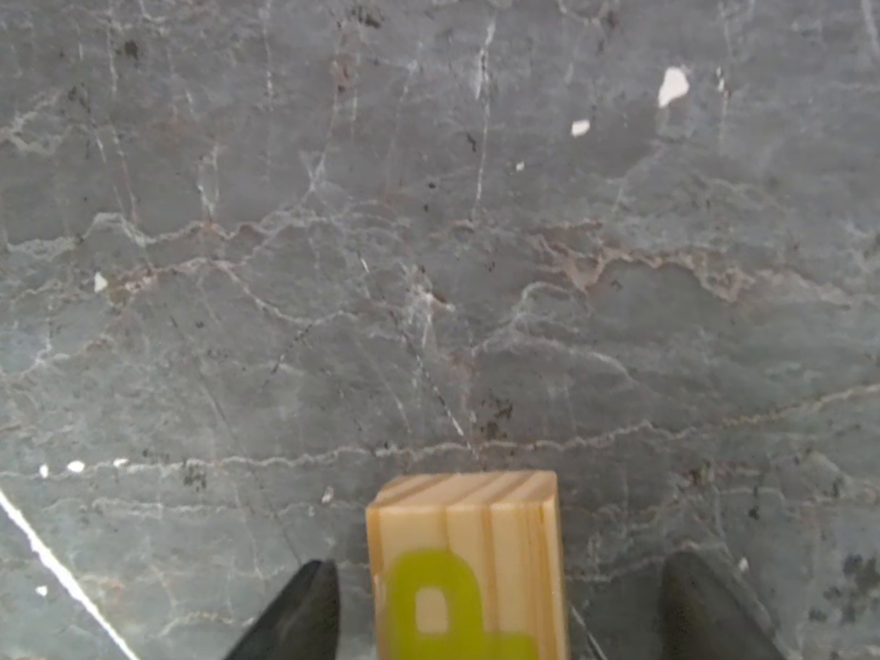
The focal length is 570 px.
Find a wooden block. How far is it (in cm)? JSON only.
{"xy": [462, 530], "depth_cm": 8.8}
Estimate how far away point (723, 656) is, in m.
0.072
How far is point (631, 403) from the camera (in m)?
0.097
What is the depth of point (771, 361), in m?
0.094
